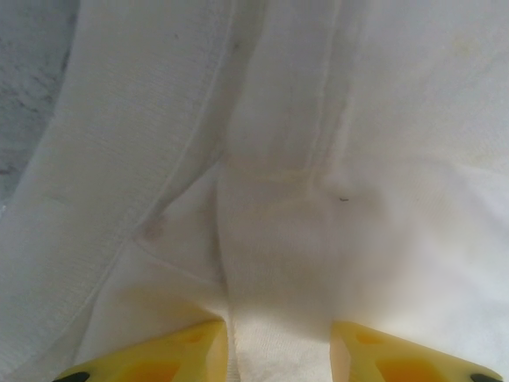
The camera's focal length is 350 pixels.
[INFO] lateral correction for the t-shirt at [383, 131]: right
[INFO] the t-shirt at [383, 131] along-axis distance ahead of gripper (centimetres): 1.4
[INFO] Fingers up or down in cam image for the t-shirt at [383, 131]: up
